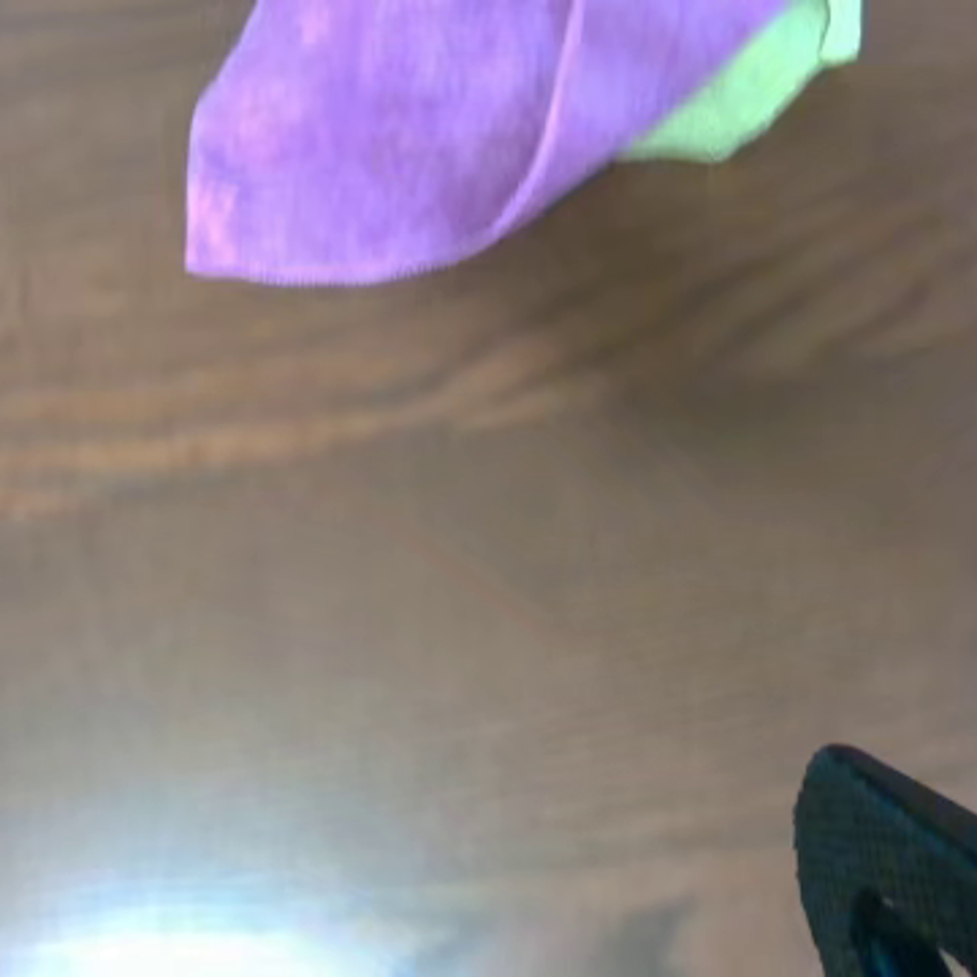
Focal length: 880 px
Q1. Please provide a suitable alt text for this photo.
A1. Purple and light green fabric lies at the top of a brown wood-grain surface, with a dark object at the bottom right corner and a bright reflection at the bottom left.

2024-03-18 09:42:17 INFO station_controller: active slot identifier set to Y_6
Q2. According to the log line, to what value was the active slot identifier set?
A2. The active slot identifier was set to Y_6.

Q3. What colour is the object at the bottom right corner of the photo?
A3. The object at the bottom right corner is black.

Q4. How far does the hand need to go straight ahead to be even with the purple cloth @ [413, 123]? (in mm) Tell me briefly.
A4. Something like 266 mm.

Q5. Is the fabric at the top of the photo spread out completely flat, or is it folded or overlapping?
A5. The fabric is folded or overlapping rather than spread out completely flat.

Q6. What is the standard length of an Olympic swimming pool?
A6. An Olympic swimming pool has a standard length of 50 metres.

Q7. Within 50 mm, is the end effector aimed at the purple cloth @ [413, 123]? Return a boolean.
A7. false

